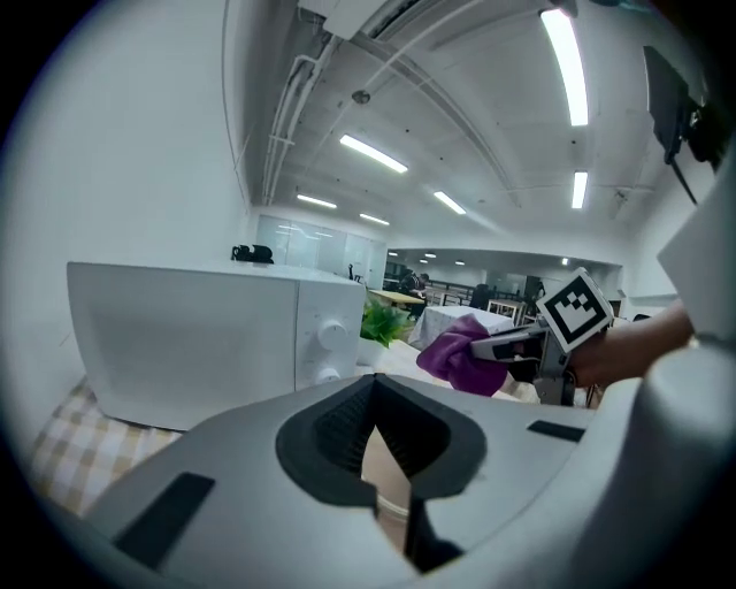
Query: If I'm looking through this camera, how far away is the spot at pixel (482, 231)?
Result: 4.21 m
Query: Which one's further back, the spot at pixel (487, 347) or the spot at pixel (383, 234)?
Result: the spot at pixel (383, 234)
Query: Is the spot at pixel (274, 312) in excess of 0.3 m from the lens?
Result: no
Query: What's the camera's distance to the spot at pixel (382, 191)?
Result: 4.95 m
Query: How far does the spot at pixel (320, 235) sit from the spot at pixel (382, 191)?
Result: 2.41 m
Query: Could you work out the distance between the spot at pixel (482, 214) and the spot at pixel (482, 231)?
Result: 0.50 m
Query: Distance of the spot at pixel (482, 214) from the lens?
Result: 4.13 m
